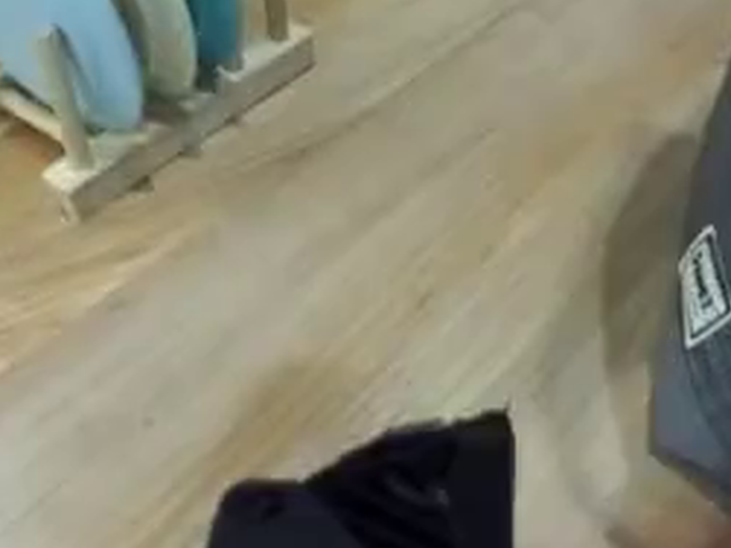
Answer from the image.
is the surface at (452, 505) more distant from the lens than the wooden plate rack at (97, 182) No.
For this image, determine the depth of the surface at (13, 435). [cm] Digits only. 33.6
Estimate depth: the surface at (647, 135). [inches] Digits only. 17.2
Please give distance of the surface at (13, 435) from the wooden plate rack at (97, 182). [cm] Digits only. 10.2
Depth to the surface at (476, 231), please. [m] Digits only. 0.398
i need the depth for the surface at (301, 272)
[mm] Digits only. 384
